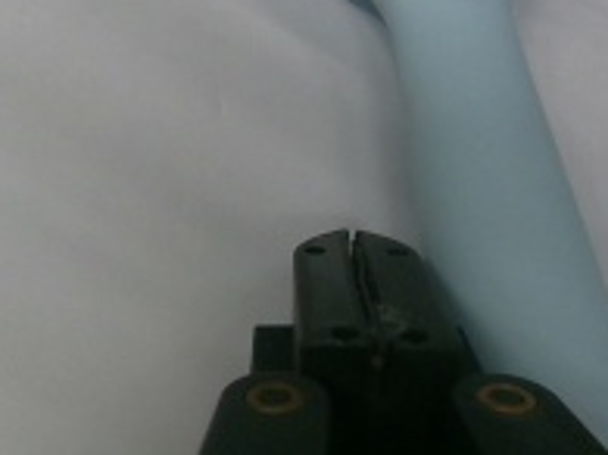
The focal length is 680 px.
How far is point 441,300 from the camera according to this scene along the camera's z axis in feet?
0.30

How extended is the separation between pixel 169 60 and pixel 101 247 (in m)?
0.04

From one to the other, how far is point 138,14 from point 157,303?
0.06m

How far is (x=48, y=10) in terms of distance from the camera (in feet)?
0.41

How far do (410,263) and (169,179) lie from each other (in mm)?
48

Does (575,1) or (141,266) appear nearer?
(141,266)

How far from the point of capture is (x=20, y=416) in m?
0.10

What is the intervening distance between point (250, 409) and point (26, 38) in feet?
0.29

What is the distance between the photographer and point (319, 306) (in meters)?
0.08

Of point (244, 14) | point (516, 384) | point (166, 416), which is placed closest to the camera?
point (516, 384)

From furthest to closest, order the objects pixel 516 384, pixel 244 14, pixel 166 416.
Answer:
pixel 244 14
pixel 166 416
pixel 516 384

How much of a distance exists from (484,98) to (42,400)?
3.17 inches

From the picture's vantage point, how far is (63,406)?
4.13 inches

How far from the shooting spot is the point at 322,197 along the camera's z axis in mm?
119

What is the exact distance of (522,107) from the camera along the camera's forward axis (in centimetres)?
9.3

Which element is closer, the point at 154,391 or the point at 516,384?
the point at 516,384

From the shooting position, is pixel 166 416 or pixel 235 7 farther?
pixel 235 7

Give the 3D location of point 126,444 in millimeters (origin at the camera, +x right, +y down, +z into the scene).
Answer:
(-28, 34, 104)

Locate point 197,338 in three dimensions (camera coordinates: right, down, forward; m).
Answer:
(-0.017, 0.018, 0.110)

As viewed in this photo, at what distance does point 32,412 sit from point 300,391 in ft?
0.18

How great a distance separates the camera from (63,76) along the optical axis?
4.77 inches

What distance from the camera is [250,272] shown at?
0.11m

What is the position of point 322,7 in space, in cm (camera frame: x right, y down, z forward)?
(0.3, -4.1, 13.0)
